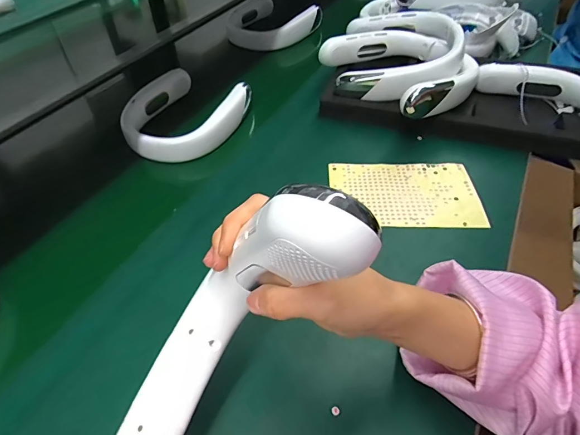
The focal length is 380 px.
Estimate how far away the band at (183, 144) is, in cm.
62.8
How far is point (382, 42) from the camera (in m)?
0.588
